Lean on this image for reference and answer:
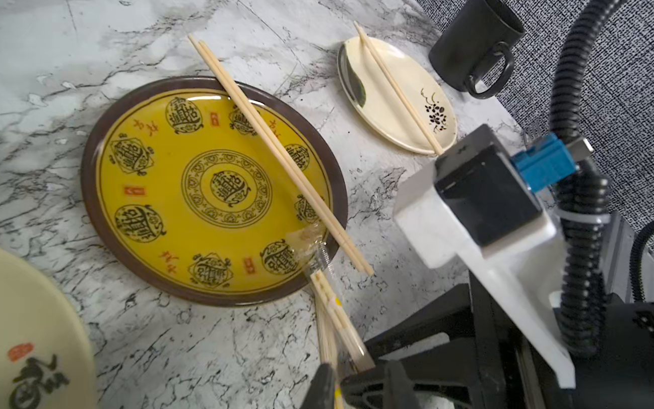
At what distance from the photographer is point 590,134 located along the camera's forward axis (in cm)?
48.9

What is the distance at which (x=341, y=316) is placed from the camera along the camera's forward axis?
18.2 cm

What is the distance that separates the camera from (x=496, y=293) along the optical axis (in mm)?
108

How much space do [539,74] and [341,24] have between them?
1.140 feet

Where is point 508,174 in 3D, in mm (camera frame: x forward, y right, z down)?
(94, 53, -8)

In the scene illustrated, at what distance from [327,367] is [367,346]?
0.099 m

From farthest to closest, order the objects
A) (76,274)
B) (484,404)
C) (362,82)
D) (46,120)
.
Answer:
(362,82), (46,120), (76,274), (484,404)

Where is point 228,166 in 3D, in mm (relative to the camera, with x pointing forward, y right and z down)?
(222, -62, -23)

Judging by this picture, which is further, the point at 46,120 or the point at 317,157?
the point at 317,157

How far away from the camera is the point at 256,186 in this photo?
224 millimetres

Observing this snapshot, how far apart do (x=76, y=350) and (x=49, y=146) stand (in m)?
0.103

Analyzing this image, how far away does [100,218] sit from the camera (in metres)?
0.164

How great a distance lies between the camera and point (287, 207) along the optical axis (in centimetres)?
22.6

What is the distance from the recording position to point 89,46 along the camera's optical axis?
221mm

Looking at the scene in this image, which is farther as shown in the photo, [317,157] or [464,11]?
[464,11]

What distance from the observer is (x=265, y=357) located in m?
0.182

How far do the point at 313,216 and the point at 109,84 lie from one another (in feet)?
0.483

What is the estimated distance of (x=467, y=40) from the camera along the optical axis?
0.392m

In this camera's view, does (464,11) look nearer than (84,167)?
No

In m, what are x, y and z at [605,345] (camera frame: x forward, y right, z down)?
(0.119, 0.103, 0.049)

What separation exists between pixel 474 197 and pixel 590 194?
3.3 centimetres

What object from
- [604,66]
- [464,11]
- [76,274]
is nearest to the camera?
[76,274]

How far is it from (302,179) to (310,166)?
30 mm
